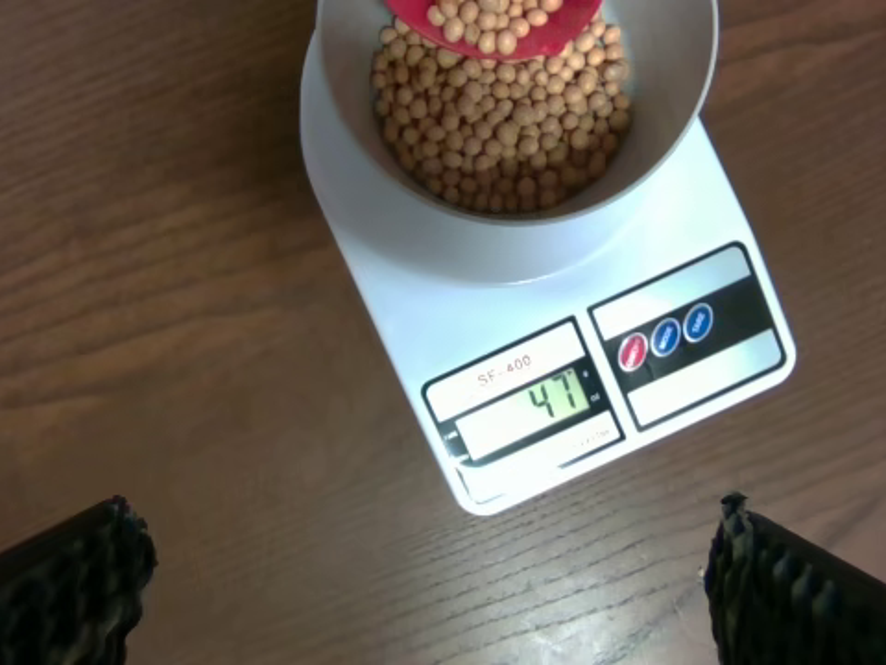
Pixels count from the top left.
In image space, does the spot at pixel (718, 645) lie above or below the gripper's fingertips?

below

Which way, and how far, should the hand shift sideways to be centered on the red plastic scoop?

right by 1.3 inches

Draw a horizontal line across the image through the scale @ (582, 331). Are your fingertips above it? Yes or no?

no

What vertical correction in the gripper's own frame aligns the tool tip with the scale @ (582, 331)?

down by 1.3 inches

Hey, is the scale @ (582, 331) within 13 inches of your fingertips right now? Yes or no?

yes

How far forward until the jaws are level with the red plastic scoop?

about 4.9 inches

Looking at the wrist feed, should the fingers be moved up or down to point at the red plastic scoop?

up

